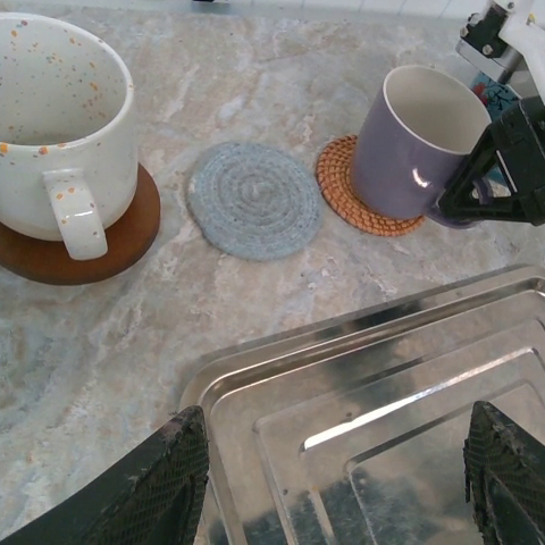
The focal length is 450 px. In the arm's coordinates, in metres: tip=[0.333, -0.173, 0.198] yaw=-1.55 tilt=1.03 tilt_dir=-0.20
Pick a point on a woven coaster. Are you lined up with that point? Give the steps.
Woven coaster: pixel (338, 187)
Spot straight below the gripper: (224, 488)
Error right in the picture ≈ 0.069 m
Error up in the picture ≈ 0.231 m
Picture right, in the arm's axes = (cos(yaw), sin(yaw)) = (cos(-1.55), sin(-1.55)) = (0.021, -1.000)
Picture up, in the arm's axes = (-sin(yaw), cos(yaw)) = (1.000, 0.021)
Move = error right · picture right + error up · picture up = 0.069 · (0.021, -1.000) + 0.231 · (1.000, 0.021) = (0.232, -0.064) m
Goal = tip + move = (0.333, -0.173) + (0.232, -0.064) = (0.565, -0.237) m
Distance to move = √(0.232² + (-0.064)²) = 0.241 m
Lined up (within 0.02 m)? 0.241 ≥ 0.02, so no
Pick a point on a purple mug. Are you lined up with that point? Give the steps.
Purple mug: pixel (407, 148)
Spot straight below the gripper: (224, 488)
Error right in the picture ≈ 0.087 m
Error up in the picture ≈ 0.203 m
Picture right, in the arm's axes = (cos(yaw), sin(yaw)) = (cos(-1.55), sin(-1.55)) = (0.021, -1.000)
Picture up, in the arm's axes = (-sin(yaw), cos(yaw)) = (1.000, 0.021)
Move = error right · picture right + error up · picture up = 0.087 · (0.021, -1.000) + 0.203 · (1.000, 0.021) = (0.205, -0.083) m
Goal = tip + move = (0.333, -0.173) + (0.205, -0.083) = (0.538, -0.256) m
Distance to move = √(0.205² + (-0.083)²) = 0.221 m
Lined up (within 0.02 m)? 0.221 ≥ 0.02, so no
